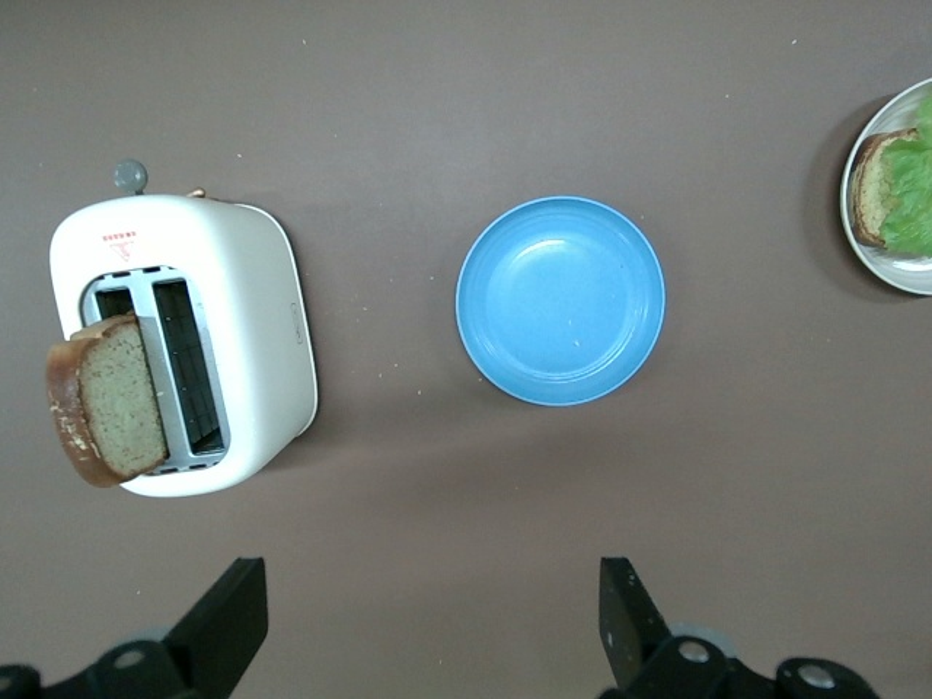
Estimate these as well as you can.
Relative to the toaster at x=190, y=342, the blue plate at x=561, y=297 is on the right in the image.
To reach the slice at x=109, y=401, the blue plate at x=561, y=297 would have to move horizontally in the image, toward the left.
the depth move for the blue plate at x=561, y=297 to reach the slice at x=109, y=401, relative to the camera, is closer
